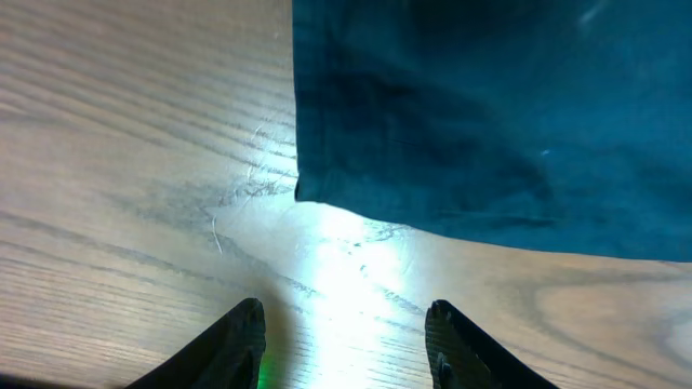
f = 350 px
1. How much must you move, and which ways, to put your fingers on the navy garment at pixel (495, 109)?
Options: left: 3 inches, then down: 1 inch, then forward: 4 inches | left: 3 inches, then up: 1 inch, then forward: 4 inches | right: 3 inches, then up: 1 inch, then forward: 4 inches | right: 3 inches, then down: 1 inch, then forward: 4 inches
right: 3 inches, then up: 1 inch, then forward: 4 inches
